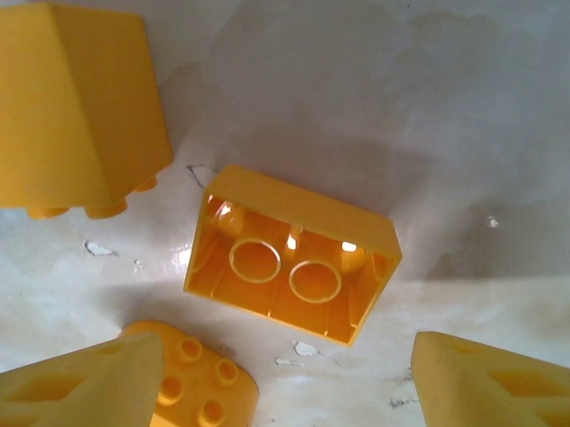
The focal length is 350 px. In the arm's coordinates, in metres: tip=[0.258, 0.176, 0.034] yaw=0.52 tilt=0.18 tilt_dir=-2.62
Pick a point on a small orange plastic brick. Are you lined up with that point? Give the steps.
Small orange plastic brick: at (288, 253)
Spot straight below the gripper: (289, 338)
Offset right in the image ~ -0.002 m
Offset up in the image ~ 0.023 m
Image right, in the arm's axes = (cos(yaw), sin(yaw)) = (cos(0.52), sin(0.52)) = (0.868, 0.497)
Image up, in the arm's axes = (-sin(yaw), cos(yaw)) = (-0.497, 0.868)
Move = offset right * image right + offset up * image up = -0.002 * (0.868, 0.497) + 0.023 * (-0.497, 0.868) = (-0.013, 0.019) m
Target = tip + move = (0.258, 0.176) + (-0.013, 0.019) = (0.245, 0.195) m
Length of the move = sqrt((-0.013)**2 + 0.019**2) = 0.023 m
Lined up (within 0.02 m)? 0.023 >= 0.02, so no
